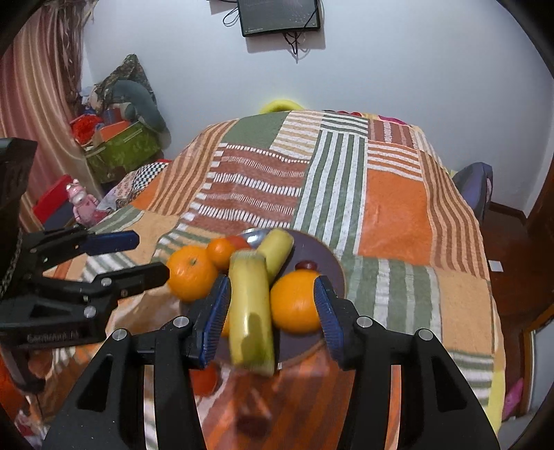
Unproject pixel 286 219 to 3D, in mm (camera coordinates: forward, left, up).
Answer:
(335, -25, 16)

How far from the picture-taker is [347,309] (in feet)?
0.285

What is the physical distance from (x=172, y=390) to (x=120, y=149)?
1.506 metres

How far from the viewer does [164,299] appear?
0.235 metres

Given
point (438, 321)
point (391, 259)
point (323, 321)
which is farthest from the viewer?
point (391, 259)

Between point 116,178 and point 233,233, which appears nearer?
point 233,233

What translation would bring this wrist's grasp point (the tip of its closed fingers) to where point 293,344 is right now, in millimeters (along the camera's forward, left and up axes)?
(53, -20, -72)

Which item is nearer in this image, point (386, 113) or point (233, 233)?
point (233, 233)

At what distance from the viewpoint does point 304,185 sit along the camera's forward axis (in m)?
0.356

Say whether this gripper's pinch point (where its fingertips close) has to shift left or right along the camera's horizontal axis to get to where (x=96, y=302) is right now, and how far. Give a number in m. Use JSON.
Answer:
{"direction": "left", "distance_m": 0.094}

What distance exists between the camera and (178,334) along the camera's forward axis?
0.069 meters

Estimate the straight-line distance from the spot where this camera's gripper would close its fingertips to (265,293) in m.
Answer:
0.058

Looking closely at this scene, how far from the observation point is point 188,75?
1.006 m

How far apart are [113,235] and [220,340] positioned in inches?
5.82

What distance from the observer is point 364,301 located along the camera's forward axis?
211 mm

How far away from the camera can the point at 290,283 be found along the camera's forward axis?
192 mm

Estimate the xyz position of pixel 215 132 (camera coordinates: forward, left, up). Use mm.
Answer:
(441, 124, 221)

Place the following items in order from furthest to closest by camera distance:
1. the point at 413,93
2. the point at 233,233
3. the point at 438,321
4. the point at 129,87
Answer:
the point at 129,87, the point at 413,93, the point at 233,233, the point at 438,321

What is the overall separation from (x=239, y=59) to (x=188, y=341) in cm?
129.1

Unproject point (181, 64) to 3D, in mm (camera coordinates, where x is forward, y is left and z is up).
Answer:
(953, 553, 1030)

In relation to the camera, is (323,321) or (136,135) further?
(136,135)

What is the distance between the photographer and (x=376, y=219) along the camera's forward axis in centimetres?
29.1

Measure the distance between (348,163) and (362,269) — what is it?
0.216m

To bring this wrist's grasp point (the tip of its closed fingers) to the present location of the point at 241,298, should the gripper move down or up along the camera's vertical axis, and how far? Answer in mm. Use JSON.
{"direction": "down", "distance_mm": 22}

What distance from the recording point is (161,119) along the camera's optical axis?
1212 millimetres

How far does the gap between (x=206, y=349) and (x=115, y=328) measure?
0.245 m

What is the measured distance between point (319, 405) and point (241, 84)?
1.333 m
